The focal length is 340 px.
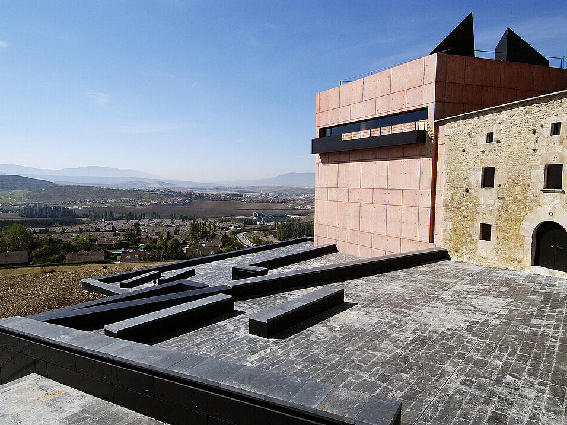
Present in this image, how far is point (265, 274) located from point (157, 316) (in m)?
7.05

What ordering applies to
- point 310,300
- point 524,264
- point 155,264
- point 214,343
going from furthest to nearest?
1. point 155,264
2. point 524,264
3. point 310,300
4. point 214,343

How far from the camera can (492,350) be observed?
680 cm

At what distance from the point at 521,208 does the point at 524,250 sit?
1738 mm

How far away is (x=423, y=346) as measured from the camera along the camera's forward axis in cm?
702

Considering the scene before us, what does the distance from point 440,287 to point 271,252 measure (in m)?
14.9

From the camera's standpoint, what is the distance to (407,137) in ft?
58.3

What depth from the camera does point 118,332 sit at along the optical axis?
23.2ft

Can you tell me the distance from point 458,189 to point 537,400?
42.1 ft

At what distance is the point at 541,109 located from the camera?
504 inches

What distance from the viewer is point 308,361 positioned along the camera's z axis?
648 cm

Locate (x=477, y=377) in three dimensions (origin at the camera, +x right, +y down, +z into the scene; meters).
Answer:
(3.40, 2.88, 5.77)

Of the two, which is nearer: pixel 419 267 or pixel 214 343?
pixel 214 343

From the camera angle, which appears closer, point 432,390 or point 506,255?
point 432,390

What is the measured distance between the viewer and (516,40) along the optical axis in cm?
1952

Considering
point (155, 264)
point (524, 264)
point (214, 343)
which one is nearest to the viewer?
point (214, 343)

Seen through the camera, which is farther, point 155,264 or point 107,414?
point 155,264

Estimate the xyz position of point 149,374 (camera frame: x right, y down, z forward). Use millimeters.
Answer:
(-1900, 2313, 4942)

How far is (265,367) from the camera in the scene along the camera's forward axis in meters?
6.30

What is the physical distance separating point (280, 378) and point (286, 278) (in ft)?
24.8

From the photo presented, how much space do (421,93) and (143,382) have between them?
18.2 m

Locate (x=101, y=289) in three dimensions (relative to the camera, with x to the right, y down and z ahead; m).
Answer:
(-10.33, 4.39, 19.82)

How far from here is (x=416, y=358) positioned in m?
6.47
